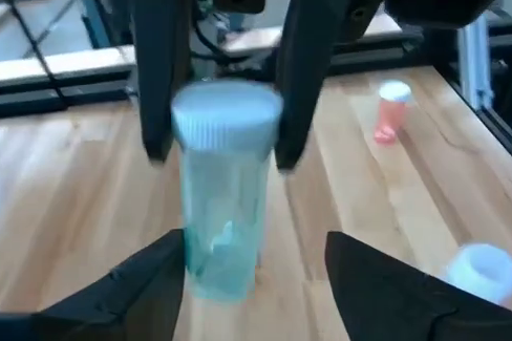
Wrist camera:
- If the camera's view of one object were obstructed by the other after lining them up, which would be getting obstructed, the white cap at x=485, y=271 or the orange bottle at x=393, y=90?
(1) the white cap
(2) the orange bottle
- (2)
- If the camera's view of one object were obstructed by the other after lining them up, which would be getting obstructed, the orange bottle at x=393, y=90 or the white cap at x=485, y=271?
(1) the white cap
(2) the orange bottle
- (2)
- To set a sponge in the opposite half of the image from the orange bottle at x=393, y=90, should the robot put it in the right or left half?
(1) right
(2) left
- (2)
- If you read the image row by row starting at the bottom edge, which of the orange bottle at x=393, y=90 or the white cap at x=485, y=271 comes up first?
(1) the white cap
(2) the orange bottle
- (1)
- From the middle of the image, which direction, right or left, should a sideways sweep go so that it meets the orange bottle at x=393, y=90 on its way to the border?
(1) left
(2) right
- (2)
